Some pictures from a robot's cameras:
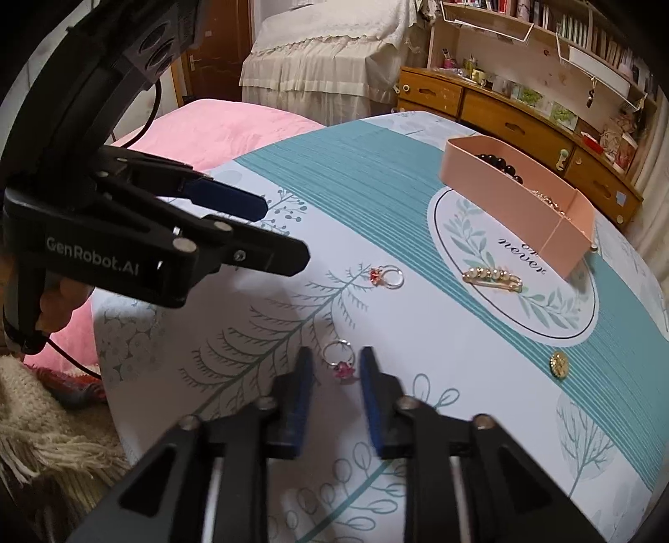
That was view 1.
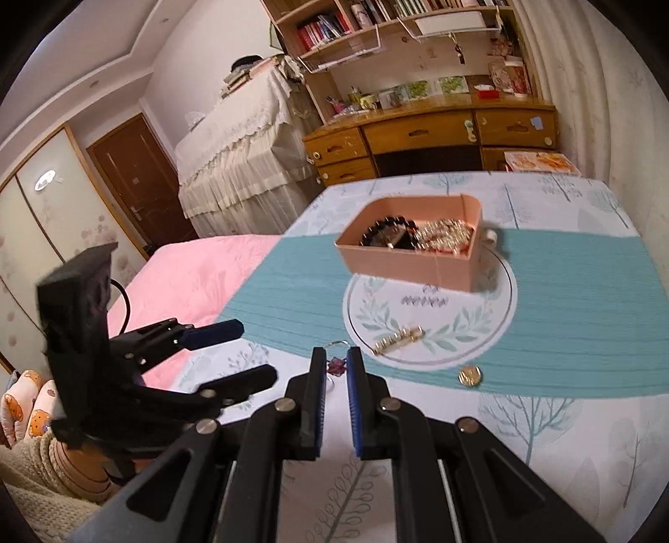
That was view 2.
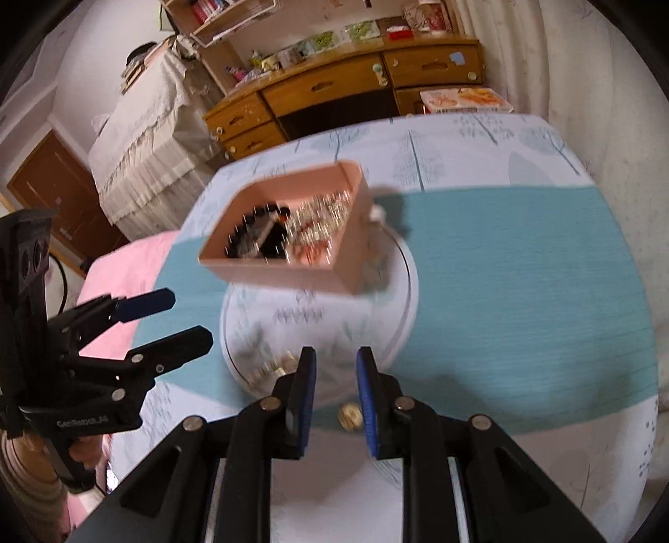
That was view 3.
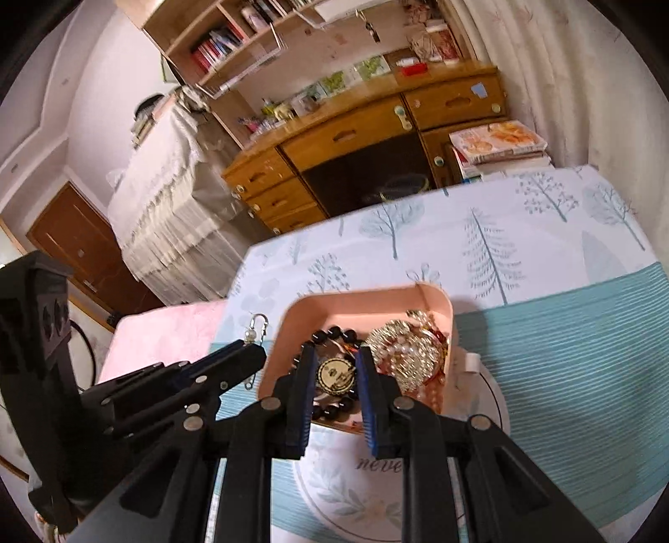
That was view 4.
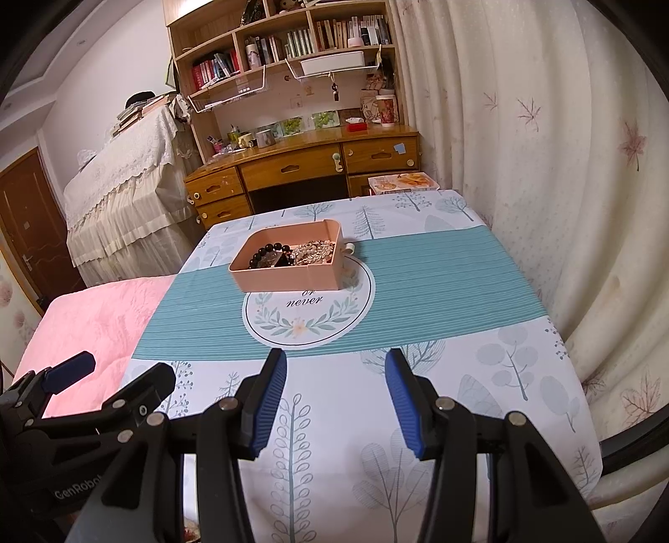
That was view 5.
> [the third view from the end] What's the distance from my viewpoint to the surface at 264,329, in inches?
Approx. 9.3 inches.
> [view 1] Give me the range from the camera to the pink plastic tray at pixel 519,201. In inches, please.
Approx. 7.0 inches.
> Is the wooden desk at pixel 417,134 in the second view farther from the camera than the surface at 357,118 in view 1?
No.
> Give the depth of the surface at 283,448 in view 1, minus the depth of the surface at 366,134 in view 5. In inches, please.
-35.8 inches.
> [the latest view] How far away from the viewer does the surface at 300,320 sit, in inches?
Approx. 13.6 inches.
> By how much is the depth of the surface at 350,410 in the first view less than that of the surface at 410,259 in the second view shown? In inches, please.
5.9 inches.
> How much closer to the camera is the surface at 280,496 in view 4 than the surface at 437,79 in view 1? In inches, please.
22.5 inches.
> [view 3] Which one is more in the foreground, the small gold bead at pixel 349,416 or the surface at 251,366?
The small gold bead at pixel 349,416.
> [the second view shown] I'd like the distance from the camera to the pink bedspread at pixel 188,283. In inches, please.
Approx. 35.4 inches.
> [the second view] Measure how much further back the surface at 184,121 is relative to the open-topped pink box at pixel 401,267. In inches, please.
Approx. 67.0 inches.
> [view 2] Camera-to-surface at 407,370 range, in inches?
Approx. 8.7 inches.
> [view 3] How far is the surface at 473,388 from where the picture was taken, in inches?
Approx. 5.8 inches.
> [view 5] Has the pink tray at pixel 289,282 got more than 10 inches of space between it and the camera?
Yes.
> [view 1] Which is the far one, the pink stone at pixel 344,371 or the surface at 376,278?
The surface at 376,278.
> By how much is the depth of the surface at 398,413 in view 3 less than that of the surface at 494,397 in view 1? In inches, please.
1.6 inches.
